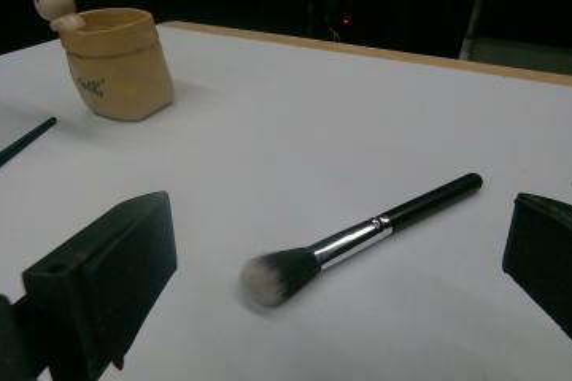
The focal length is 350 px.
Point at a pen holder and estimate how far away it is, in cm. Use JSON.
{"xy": [119, 73], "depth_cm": 27.7}
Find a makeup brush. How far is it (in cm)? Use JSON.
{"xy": [277, 273], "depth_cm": 15.2}
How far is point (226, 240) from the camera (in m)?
0.19
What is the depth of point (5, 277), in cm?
17.8
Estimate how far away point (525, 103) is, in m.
0.30
